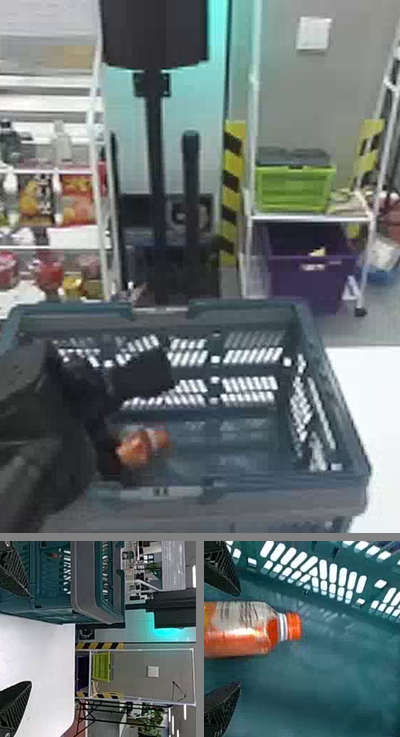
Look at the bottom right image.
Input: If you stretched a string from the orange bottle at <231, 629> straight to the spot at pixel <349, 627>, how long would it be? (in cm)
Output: 18.8 cm
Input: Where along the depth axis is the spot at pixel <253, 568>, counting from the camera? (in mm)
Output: 263 mm
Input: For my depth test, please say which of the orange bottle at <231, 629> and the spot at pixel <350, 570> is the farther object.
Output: the spot at pixel <350, 570>
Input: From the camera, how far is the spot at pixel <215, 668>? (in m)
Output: 0.233 m
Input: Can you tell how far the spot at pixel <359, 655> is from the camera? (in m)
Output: 0.280 m
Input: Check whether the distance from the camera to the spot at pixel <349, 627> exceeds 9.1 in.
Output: yes
